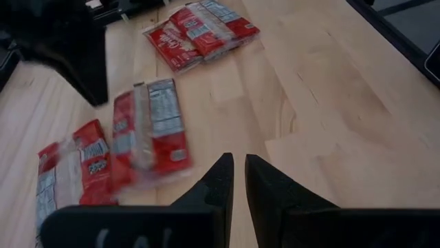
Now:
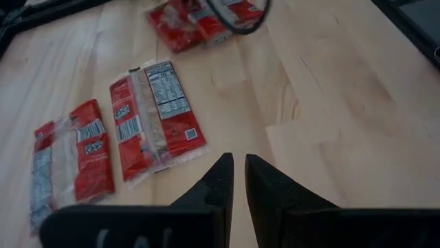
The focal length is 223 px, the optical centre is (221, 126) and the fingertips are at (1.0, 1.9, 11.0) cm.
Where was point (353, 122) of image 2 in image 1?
[350, 135]
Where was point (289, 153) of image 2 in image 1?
[289, 166]
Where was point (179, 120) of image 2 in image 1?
[171, 140]
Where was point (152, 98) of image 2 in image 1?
[149, 115]
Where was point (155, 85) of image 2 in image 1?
[154, 102]
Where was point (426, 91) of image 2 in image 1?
[420, 102]
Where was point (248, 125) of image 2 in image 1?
[246, 140]
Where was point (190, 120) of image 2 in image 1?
[180, 141]
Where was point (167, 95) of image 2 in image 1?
[163, 113]
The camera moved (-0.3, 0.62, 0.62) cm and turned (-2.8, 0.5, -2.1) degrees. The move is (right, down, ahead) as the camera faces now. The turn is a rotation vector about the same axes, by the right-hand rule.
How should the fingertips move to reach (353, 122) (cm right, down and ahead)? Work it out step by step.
Match in image 1: (350, 135)
Lens distortion: small
With the camera's turn undone = (350, 135) rotated by (2.8, -0.5, 2.1) degrees = (347, 129)
Parallax in y = 129 - 122 = 7 px, too small to triangulate
Estimated depth ~ 24.0 cm
Right of the camera = (x - centre x) * depth / focal length = (353 - 221) * 24.0 / 223 = 14.2 cm
Down from the camera = (y - centre y) * depth / focal length = (122 - 126) * 24.0 / 223 = -0.4 cm
Offset = (right, down, depth) - fingertips = (14.2, -0.4, 24.0) - (1.0, 1.9, 11.0) = (13.2, -2.3, 13.0) cm
Would closing now pinch that exact spot? no
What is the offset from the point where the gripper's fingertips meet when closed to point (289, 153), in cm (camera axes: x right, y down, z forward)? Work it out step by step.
Match in image 1: (289, 166)
Lens distortion: small
With the camera's turn undone = (289, 166) rotated by (2.8, -0.5, 2.1) degrees = (285, 157)
Parallax in x = 285 - 289 = -4 px, too small to triangulate
Estimated depth ~ 23.9 cm
Right of the camera = (x - centre x) * depth / focal length = (289 - 221) * 23.9 / 223 = 7.3 cm
Down from the camera = (y - centre y) * depth / focal length = (153 - 126) * 23.9 / 223 = 2.9 cm
Offset = (right, down, depth) - fingertips = (7.3, 2.9, 23.9) - (1.0, 1.9, 11.0) = (6.3, 1.0, 12.9) cm
Would closing now pinch that exact spot? no
